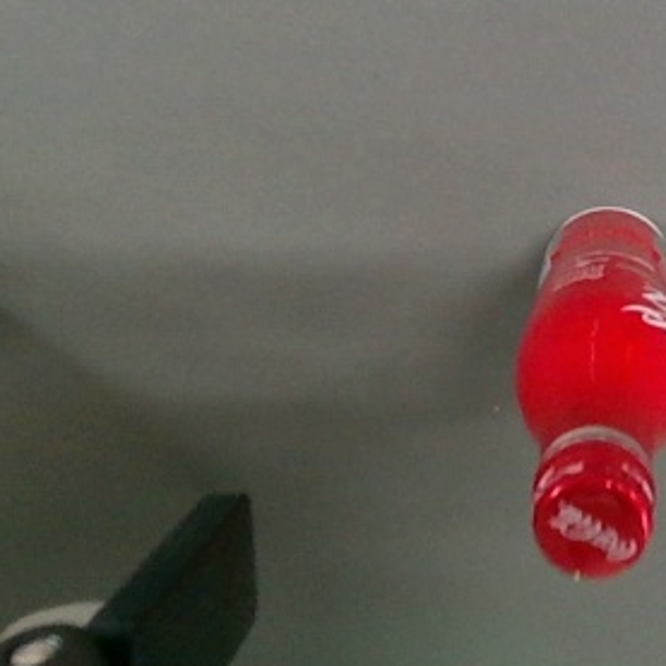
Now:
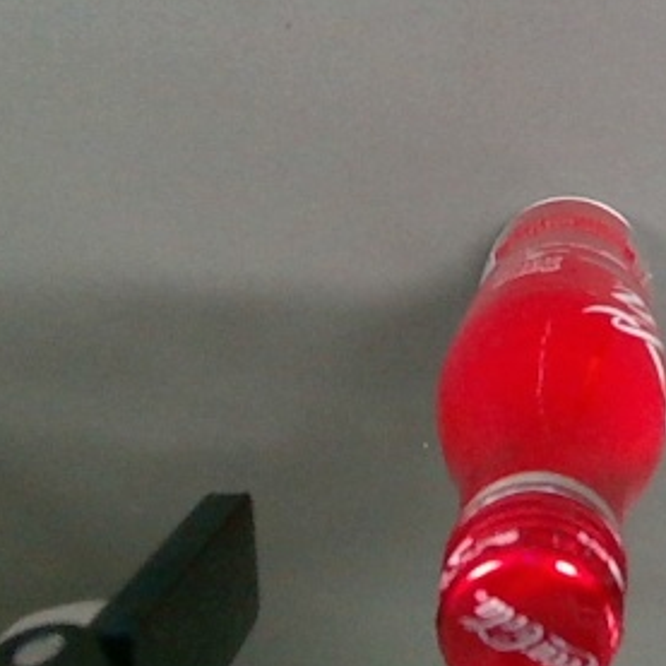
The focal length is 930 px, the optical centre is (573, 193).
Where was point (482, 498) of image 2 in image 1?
[557, 444]
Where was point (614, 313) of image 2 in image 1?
[644, 310]
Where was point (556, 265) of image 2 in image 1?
[599, 273]
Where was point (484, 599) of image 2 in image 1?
[563, 508]
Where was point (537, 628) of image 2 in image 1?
[597, 525]
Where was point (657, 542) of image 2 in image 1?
out of view
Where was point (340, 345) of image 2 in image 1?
[426, 329]
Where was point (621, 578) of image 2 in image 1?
[651, 495]
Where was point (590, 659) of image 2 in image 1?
[632, 544]
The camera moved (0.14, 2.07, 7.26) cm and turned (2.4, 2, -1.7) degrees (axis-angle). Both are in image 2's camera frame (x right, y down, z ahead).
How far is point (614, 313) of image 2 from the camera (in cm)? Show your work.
Same point in image 1: (644, 310)
Lens distortion: small
Without the rotation = (644, 310) rotated by (-2.4, -2, 1.7) degrees = (608, 351)
Parallax in y = 351 - 313 = 38 px
Pixels from centre = 351 - 193 = 158 px
Depth = (focal length · move down - pixels from centre · move ahead) / parallax = (930 · 2.07 - 158 · 7.26) / 38 = (1925.1 - 1147.08) / 38 = 778.02 / 38 = 20.5 cm
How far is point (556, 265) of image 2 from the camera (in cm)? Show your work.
Same point in image 1: (599, 273)
Lens distortion: small
Without the rotation = (599, 273) rotated by (-2.4, -2, 1.7) degrees = (564, 313)
Parallax in y = 313 - 265 = 48 px
Pixels from centre = 313 - 193 = 120 px
Depth = (focal length · move down - pixels from centre · move ahead) / parallax = (930 · 2.07 - 120 · 7.26) / 48 = (1925.1 - 871.2) / 48 = 1053.9 / 48 = 22.0 cm
